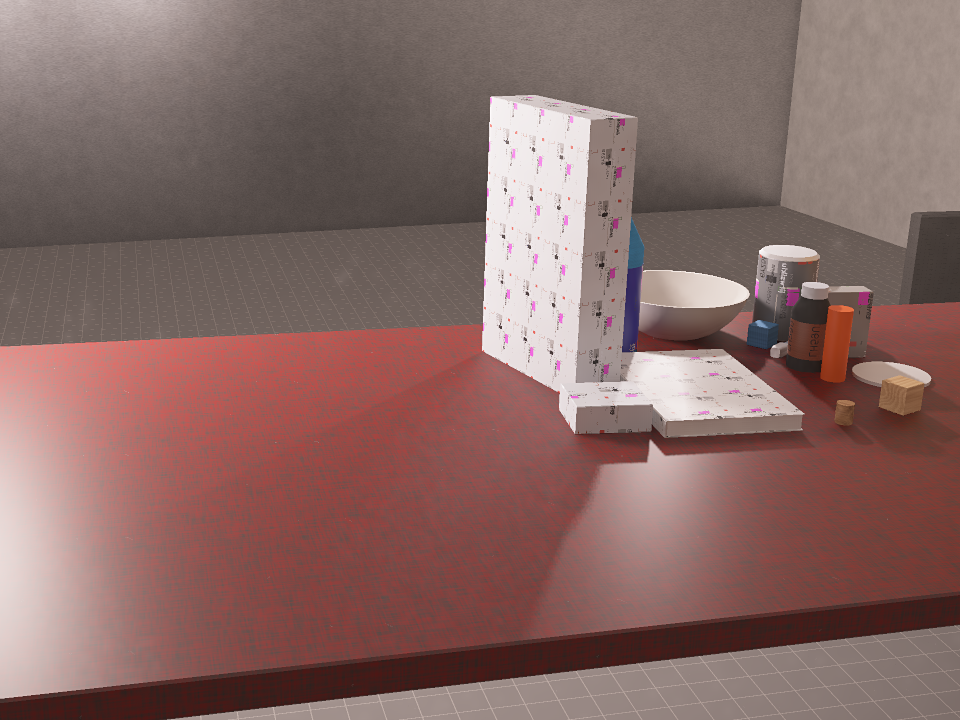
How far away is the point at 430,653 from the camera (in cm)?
89.1

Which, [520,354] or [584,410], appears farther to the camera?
[520,354]

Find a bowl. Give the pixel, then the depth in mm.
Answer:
(687, 295), 1697 mm

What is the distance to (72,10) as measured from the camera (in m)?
4.425

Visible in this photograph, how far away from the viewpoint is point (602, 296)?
4.455ft

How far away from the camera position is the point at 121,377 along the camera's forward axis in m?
1.407

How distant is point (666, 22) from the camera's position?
528.7 cm

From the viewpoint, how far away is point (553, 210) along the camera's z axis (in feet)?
4.475

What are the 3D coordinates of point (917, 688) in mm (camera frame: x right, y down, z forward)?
(692, 519, 2043)

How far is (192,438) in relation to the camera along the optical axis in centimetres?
124.7

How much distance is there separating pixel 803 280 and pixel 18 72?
140.68 inches

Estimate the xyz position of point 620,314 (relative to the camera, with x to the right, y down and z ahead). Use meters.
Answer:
(0.150, -0.049, 1.377)

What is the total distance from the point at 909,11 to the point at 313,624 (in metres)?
4.596

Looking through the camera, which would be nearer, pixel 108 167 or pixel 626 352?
pixel 626 352

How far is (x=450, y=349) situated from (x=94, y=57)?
3398 mm

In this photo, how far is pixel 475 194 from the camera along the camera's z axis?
519.8cm

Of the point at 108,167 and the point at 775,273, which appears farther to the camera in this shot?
the point at 108,167

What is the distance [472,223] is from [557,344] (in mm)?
3860
